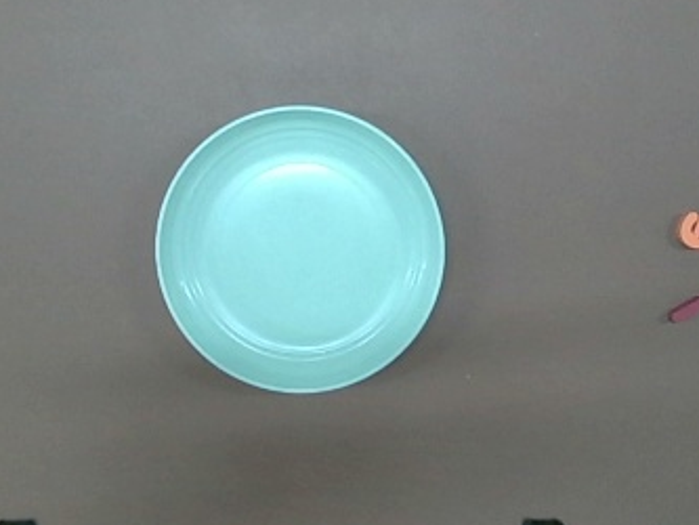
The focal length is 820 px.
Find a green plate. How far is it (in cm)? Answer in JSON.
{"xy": [301, 250], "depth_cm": 57.4}
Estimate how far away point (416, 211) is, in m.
0.562
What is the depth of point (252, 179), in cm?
56.8
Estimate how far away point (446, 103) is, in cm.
57.4
